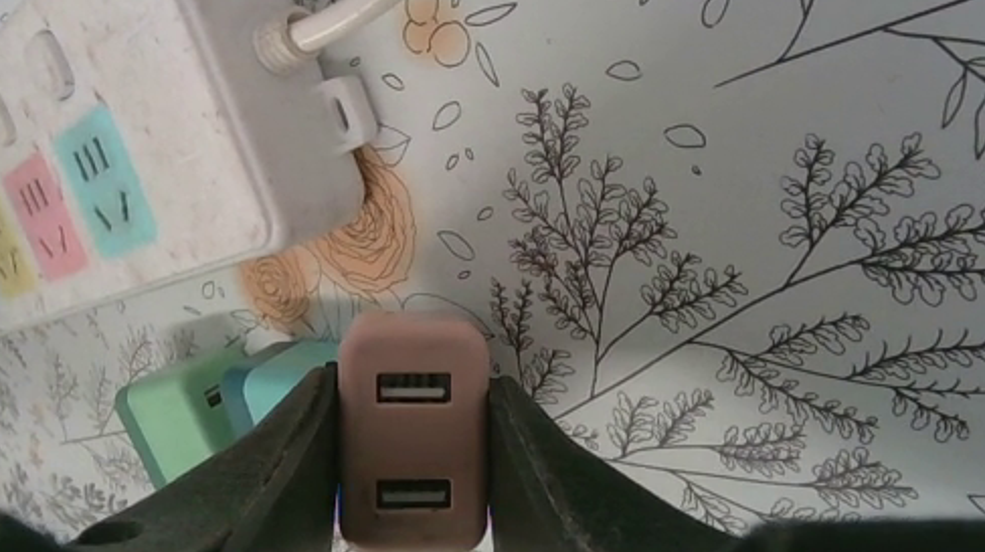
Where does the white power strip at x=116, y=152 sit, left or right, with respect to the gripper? Left.
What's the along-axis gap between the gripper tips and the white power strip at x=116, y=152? It's 6.4 cm.
